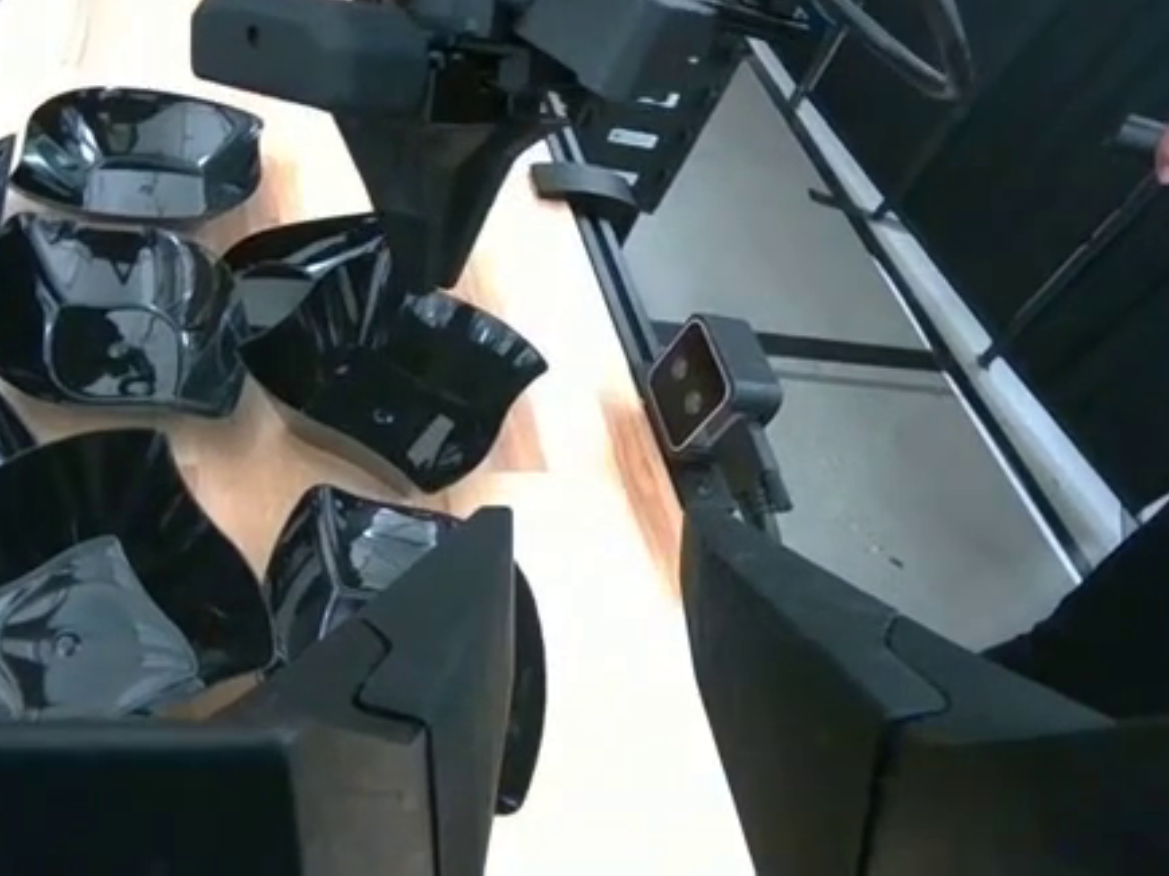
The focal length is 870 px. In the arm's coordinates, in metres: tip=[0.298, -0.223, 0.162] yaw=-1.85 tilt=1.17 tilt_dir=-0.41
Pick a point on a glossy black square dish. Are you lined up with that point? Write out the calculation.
Glossy black square dish: pixel (44, 592)
Where the gripper would land if it went straight down: below the image
Offset right in the image ≈ -0.106 m
Offset up in the image ≈ 0.075 m
Image right, in the arm's axes = (cos(yaw), sin(yaw)) = (cos(-1.85), sin(-1.85)) = (-0.276, -0.961)
Image up, in the arm's axes = (-sin(yaw), cos(yaw)) = (0.961, -0.276)
Move = offset right · image right + offset up · image up = -0.106 · (-0.276, -0.961) + 0.075 · (0.961, -0.276) = (0.101, 0.081) m
Target = tip + move = (0.298, -0.223) + (0.101, 0.081) = (0.399, -0.142) m
Distance to move = √(0.101² + 0.081²) = 0.129 m
Lined up (within 0.02 m)? 0.129 ≥ 0.02, so no
